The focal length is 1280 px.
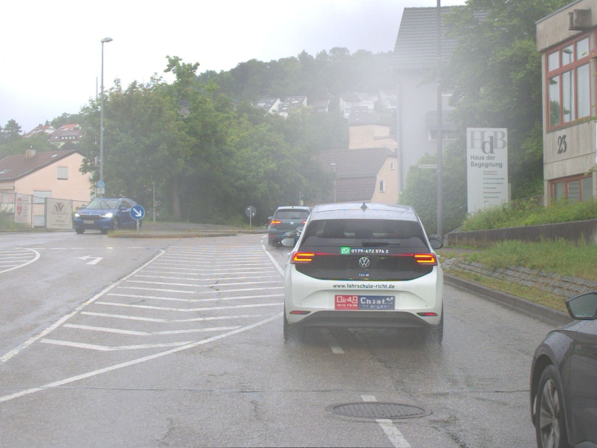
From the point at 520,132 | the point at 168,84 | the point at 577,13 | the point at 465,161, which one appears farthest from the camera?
the point at 168,84

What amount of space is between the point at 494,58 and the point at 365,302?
109ft

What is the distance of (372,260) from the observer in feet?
43.3

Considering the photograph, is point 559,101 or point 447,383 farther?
point 559,101

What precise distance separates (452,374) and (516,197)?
92.1 ft

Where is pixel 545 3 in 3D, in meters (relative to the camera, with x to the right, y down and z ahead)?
(8.27, -7.30, 42.76)

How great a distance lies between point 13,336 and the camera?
1463 centimetres

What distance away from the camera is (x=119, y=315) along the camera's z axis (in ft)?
56.7

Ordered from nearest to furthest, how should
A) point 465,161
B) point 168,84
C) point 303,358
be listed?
point 303,358 → point 465,161 → point 168,84

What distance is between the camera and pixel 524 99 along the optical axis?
42221mm

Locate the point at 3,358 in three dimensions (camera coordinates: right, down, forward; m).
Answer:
(-2.92, 1.32, 12.67)

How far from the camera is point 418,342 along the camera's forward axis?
13.4 metres

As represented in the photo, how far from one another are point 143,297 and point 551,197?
72.9 feet

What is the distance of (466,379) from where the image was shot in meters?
11.6

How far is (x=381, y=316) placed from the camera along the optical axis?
1315 centimetres

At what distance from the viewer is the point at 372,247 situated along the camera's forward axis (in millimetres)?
13290

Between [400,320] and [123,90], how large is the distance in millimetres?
59883

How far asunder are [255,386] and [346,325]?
257cm

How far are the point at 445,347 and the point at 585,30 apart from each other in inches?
991

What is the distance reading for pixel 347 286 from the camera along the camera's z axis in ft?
43.2

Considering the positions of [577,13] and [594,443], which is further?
[577,13]

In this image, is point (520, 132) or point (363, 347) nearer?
point (363, 347)

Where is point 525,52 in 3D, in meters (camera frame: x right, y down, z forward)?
(7.37, -5.51, 41.51)
